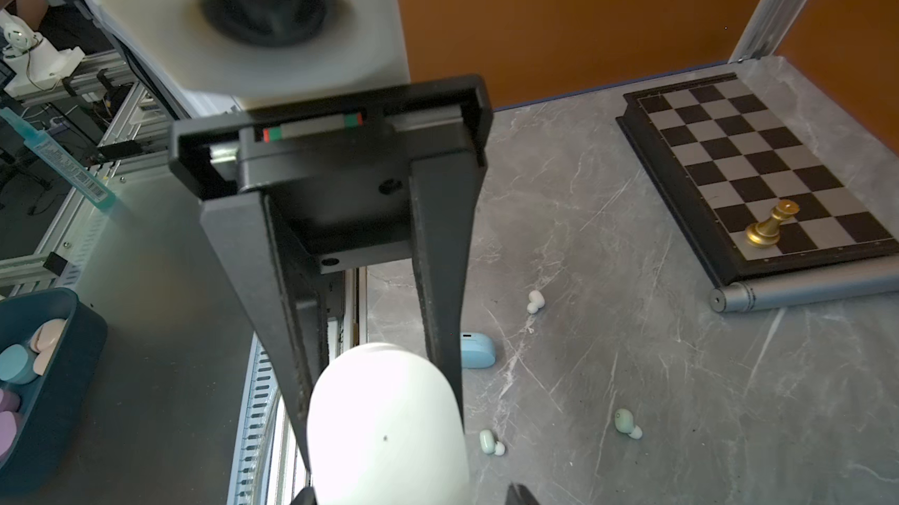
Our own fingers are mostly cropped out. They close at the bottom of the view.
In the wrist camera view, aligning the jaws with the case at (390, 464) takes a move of 4 mm to the left and 22 mm up.
